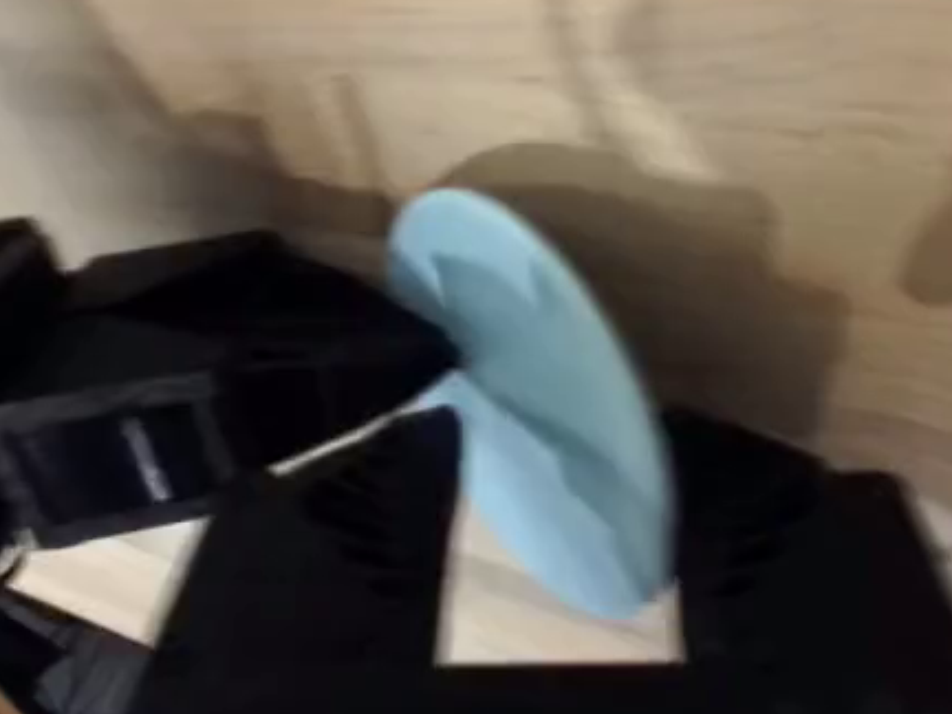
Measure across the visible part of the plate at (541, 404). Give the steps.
Real size: about 10.8 cm
Opposite edges: (405, 205), (659, 594)
Apparent size = sqrt((659 - 405)^2 + (594 - 205)^2) = 465 px
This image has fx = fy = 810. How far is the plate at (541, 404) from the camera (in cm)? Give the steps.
Distance from the camera = focal length * real size / apparent size = 810 * 10.8 / 465 = 18.8 cm
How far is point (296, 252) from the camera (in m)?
0.240
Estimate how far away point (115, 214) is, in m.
0.268
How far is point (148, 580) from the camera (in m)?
0.471
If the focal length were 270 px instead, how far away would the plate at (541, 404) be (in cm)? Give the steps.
Distance from the camera = focal length * real size / apparent size = 270 * 10.8 / 465 = 6.3 cm
